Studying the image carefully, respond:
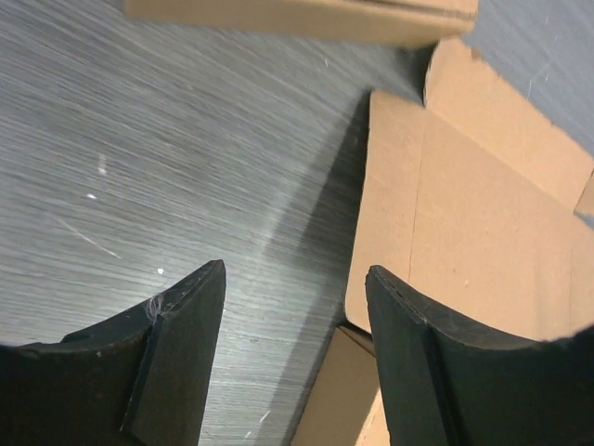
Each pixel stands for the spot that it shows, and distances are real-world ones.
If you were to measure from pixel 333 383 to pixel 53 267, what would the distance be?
0.199 metres

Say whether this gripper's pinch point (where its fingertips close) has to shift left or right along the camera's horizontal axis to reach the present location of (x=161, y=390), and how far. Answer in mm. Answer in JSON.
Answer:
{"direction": "left", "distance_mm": 29}

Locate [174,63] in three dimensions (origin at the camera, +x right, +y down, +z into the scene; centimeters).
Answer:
(-6.7, -8.8, 19.6)

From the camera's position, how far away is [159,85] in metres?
0.195

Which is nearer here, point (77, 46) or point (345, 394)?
point (77, 46)

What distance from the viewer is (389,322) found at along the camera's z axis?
0.364 ft

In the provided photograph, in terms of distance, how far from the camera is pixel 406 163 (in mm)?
268

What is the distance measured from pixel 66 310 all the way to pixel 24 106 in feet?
0.347

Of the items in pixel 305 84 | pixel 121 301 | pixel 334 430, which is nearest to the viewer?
pixel 121 301

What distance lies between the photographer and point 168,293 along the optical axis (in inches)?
4.23

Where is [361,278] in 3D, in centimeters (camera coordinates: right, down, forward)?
(4.2, 3.5, 23.8)

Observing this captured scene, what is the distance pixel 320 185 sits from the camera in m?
0.252

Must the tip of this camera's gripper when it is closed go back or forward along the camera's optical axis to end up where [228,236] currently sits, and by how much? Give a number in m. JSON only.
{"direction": "forward", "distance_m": 0.079}

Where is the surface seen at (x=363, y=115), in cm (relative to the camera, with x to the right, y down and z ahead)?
(4.6, -7.7, 25.6)

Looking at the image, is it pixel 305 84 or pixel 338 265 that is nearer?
pixel 305 84

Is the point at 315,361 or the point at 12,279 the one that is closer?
the point at 12,279

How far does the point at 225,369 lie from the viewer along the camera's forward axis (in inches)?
9.67

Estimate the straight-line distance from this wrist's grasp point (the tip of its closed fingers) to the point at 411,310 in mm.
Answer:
65

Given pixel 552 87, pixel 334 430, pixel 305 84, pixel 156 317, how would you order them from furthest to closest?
pixel 552 87 > pixel 334 430 > pixel 305 84 > pixel 156 317

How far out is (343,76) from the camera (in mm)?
244

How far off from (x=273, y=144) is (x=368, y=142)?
0.242 feet

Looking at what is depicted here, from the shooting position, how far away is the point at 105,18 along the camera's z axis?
7.03 inches

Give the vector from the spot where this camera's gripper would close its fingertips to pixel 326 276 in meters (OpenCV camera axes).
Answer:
(0.023, 0.021, 0.119)

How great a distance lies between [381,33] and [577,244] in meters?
0.362

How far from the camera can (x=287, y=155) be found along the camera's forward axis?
9.30 inches

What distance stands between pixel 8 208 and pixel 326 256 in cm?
18.7

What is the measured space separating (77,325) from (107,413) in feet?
0.540
